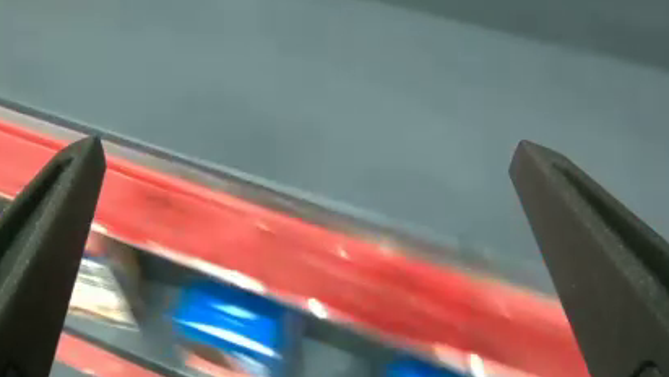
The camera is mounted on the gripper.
So how far away from us is the spot at pixel (384, 91) in this picture?
(A) 49 cm
(B) 27 cm
(C) 15 cm
(D) 90 cm
-> B
So how far away from us is the spot at pixel (513, 374) in this picture?
(A) 23 cm
(B) 12 cm
-> A
So how far away from us is the spot at pixel (322, 182) in this picture?
(A) 55 cm
(B) 85 cm
(C) 23 cm
(D) 36 cm
-> C
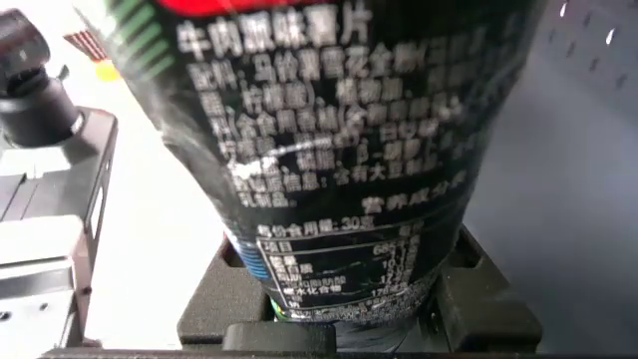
So how far away from us is the spot at pixel (591, 243) in this picture?
(A) 31 cm
(B) 10 cm
(C) 18 cm
-> C
So how far away from us is the spot at pixel (489, 235) in this picture?
(A) 5 cm
(B) 10 cm
(C) 19 cm
(D) 3 cm
-> C
So how far away from us is the spot at pixel (16, 112) in this picture?
(A) 37 cm
(B) 11 cm
(C) 20 cm
-> A
